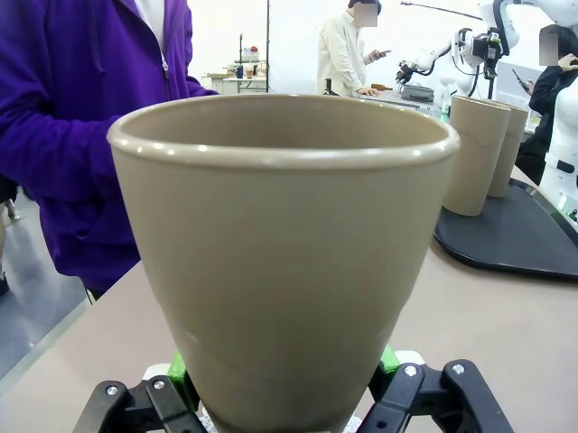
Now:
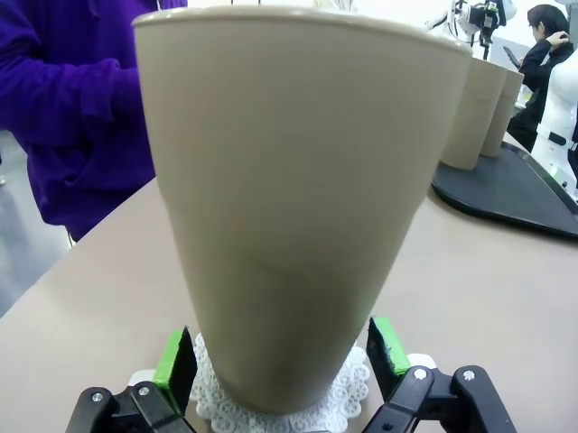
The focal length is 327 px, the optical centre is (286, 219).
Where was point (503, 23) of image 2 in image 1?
[506, 53]
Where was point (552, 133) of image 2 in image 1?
[560, 162]
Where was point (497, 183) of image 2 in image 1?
[503, 227]
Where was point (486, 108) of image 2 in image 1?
[490, 154]
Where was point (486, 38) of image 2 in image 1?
[490, 70]
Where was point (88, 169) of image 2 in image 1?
[99, 223]
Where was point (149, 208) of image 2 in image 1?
hidden
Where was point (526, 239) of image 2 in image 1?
[532, 287]
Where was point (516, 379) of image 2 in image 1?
out of view
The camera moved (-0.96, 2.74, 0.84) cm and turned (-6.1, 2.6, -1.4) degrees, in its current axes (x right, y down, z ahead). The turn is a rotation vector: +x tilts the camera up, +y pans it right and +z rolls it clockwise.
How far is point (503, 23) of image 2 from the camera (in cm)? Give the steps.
Match in image 1: (506, 53)
Lens distortion: too large to triangulate
Depth ~ 65.0 cm
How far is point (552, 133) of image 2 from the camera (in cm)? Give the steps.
Match in image 1: (560, 162)
Lens distortion: too large to triangulate
Depth ~ 66.8 cm
